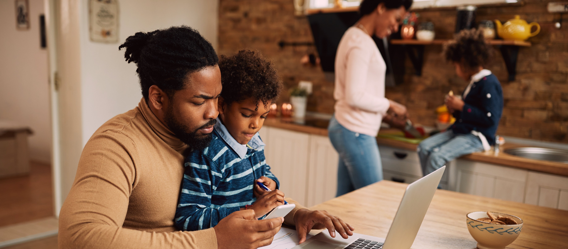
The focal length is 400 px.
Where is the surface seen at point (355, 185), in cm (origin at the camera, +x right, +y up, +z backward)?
(37, -32, -210)

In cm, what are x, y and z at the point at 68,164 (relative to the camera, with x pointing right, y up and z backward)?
(-162, -30, -304)

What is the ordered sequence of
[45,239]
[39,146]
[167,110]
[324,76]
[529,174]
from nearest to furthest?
[167,110]
[529,174]
[45,239]
[324,76]
[39,146]

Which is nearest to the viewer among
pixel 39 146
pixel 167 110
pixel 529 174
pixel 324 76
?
pixel 167 110

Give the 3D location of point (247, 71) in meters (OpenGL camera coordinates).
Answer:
(-0.09, 0.13, -1.03)

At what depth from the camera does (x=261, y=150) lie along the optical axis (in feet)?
3.83

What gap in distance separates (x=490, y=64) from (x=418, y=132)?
2.13 ft

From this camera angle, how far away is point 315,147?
278cm

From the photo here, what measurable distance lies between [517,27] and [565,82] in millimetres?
450

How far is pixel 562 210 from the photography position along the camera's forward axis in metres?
1.33

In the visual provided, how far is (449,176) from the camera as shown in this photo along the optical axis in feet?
7.43

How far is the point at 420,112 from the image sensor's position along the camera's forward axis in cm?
290

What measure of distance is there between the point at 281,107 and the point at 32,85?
3166 millimetres

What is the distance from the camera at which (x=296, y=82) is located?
3559 millimetres

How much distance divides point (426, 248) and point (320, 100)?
2495mm

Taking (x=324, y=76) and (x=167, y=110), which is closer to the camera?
(x=167, y=110)

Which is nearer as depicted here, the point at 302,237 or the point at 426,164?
the point at 302,237

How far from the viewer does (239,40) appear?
12.7 feet

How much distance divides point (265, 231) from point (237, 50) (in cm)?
316

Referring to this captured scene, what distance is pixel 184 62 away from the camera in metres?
0.86

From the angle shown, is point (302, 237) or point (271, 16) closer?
point (302, 237)

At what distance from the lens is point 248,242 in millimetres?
807

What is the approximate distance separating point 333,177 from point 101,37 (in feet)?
6.41
